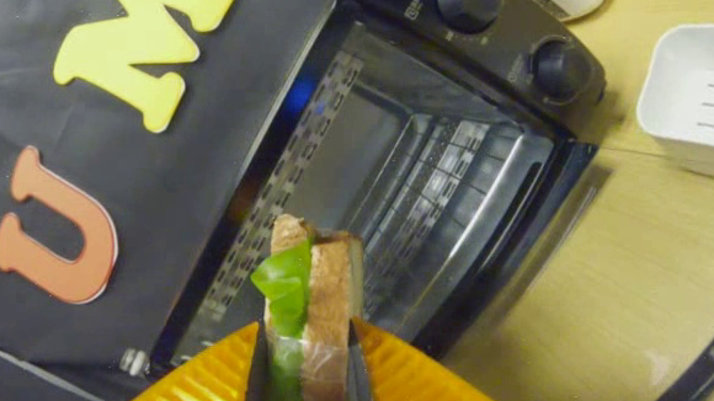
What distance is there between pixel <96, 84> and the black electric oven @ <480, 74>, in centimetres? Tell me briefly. Close to 67.4 centimeters.
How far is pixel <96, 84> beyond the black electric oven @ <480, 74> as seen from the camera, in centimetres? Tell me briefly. Estimated 38.0 centimeters.
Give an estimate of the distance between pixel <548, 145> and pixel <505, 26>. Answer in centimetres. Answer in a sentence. I'd say 8.4 centimeters.
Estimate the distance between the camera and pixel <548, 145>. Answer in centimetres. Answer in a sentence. Pixel <548, 145> sits about 21.8 centimeters away.
